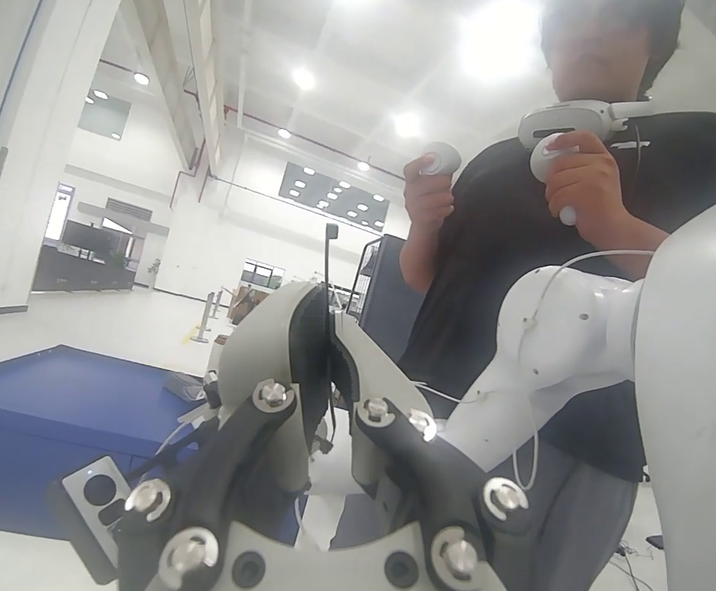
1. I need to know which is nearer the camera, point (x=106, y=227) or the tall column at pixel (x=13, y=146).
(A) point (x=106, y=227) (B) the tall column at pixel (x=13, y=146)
(B) the tall column at pixel (x=13, y=146)
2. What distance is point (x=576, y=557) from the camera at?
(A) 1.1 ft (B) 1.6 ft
(B) 1.6 ft
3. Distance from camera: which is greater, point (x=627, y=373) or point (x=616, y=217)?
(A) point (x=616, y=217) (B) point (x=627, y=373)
(A) point (x=616, y=217)
